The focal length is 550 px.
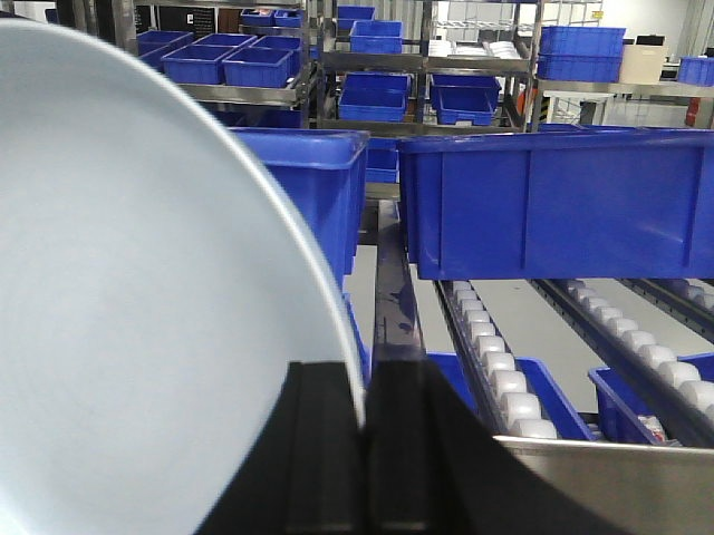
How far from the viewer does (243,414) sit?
15.7cm

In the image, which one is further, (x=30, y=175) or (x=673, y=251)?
(x=673, y=251)

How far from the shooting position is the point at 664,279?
75.2 centimetres

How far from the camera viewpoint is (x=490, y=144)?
2.087ft

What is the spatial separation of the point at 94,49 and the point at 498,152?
558 millimetres

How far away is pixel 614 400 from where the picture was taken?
4.004 ft

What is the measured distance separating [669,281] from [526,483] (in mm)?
773

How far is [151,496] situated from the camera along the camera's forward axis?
16.1 centimetres

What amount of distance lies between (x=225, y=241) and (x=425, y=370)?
7.2 cm

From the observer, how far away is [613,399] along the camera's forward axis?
122.1 centimetres

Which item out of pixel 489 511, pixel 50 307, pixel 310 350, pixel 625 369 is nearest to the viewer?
pixel 489 511

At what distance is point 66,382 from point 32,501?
36 millimetres

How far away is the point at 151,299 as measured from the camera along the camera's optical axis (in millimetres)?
165

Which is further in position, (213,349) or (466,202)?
(466,202)

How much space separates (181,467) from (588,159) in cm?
59.7

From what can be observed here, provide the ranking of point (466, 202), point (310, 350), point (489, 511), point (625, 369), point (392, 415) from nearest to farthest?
1. point (489, 511)
2. point (392, 415)
3. point (310, 350)
4. point (625, 369)
5. point (466, 202)

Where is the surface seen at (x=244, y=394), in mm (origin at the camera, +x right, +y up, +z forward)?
(-32, -41, 157)

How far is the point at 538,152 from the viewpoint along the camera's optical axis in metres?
0.638

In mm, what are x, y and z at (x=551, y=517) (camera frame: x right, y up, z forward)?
(22, -31, 65)

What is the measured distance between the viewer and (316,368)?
0.107 metres

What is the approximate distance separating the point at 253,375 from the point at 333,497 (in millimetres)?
86

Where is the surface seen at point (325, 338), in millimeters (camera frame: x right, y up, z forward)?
(-8, -21, 132)

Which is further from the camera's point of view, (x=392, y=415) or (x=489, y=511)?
(x=392, y=415)
